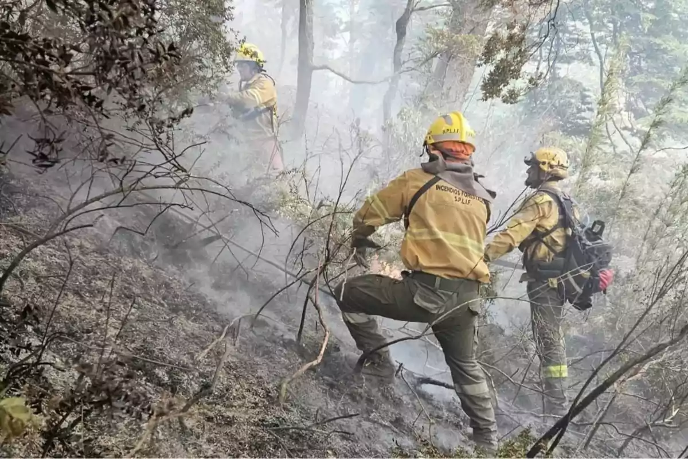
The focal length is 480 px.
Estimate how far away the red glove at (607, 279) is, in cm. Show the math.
Endpoints: (606, 268), (606, 290)
Real span ≈ 22.9 cm
Apparent span = 290 - 268 = 22 px
Depth = focal length * real span / apparent span = 480 * 22.9 / 22 = 499.6 cm
